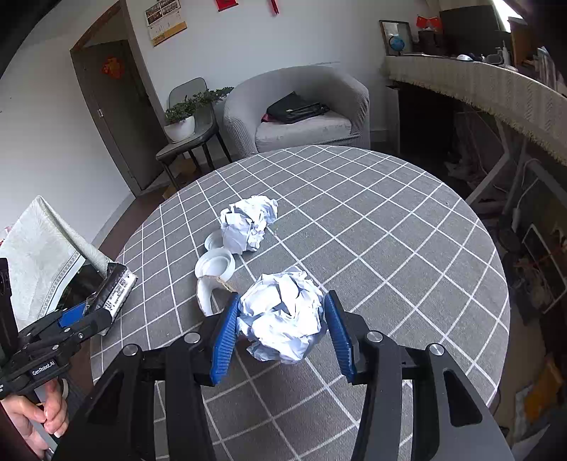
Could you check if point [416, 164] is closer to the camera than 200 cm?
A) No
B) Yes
B
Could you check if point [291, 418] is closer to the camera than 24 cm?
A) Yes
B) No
A
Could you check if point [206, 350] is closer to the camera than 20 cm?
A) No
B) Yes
B
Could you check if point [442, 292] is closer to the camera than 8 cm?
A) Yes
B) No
B
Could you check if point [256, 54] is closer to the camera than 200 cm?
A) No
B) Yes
B
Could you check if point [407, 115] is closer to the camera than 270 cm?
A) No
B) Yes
B
